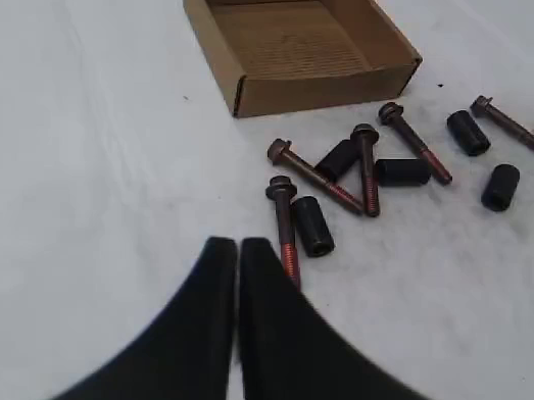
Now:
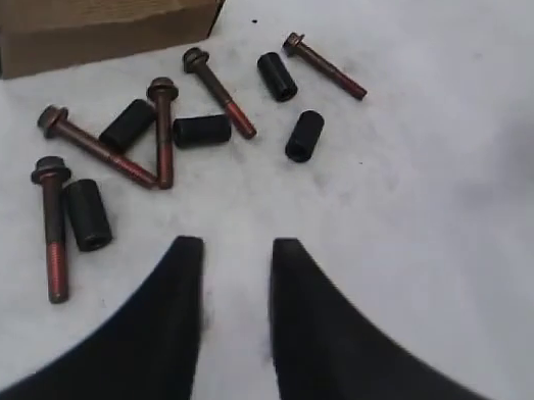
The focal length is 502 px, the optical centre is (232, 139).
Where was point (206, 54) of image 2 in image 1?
[401, 108]
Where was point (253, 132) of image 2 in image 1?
[449, 178]
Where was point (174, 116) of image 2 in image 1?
[376, 157]
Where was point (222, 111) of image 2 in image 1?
[418, 158]
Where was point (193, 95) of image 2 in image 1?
[389, 142]
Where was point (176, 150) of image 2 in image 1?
[378, 186]
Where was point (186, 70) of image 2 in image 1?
[382, 122]
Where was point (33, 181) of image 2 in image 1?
[266, 194]
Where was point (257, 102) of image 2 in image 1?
[449, 154]
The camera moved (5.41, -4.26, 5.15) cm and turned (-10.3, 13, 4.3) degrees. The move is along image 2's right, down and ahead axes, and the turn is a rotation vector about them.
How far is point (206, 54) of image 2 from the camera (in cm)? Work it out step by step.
Match in image 1: (401, 108)
Lens distortion: small
With the camera's turn undone = (401, 108) rotated by (10.3, -13, -4.3) degrees = (278, 11)
Parallax in x = 278 − 206 = 72 px
Pixels from centre = 278 − 232 = 46 px
Depth = (focal length × move right − pixels from centre × move ahead) / parallax = (502 × 5.41 − 46 × 5.15) / 72 = (2715.82 − 236.9) / 72 = 2478.92 / 72 = 34.4 cm
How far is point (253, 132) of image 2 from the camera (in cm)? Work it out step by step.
Match in image 1: (449, 178)
Lens distortion: small
With the camera's turn undone = (449, 178) rotated by (10.3, -13, -4.3) degrees = (323, 76)
Parallax in x = 323 − 253 = 70 px
Pixels from centre = 323 − 232 = 91 px
Depth = (focal length × move right − pixels from centre × move ahead) / parallax = (502 × 5.41 − 91 × 5.15) / 70 = (2715.82 − 468.65) / 70 = 2247.17 / 70 = 32.1 cm
